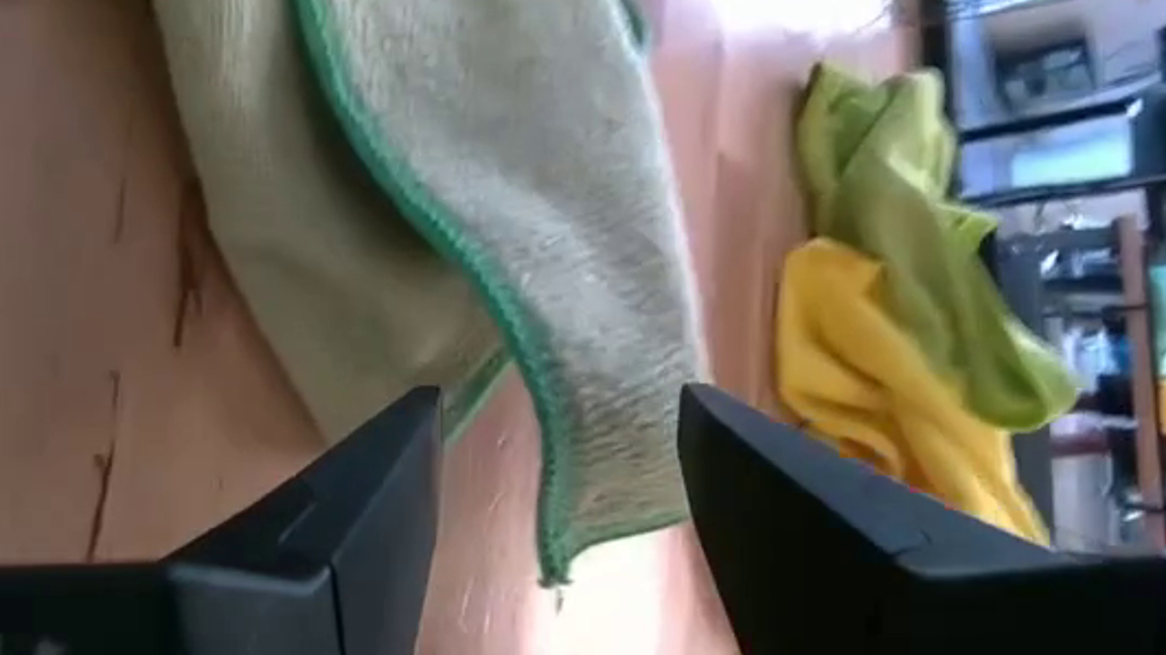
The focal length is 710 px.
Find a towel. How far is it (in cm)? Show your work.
Position in the image: (875, 147)
Edge pixels: (838, 71), (996, 425)
Apparent span = sqrt((996 - 838)^2 + (425 - 71)^2) = 388 px
Actual span ≈ 17.5 cm
Distance from the camera = focal length * actual span / apparent span = 710 * 17.5 / 388 = 32.0 cm
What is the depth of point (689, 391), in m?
0.102
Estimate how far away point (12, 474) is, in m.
0.106
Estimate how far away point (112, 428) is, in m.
0.117
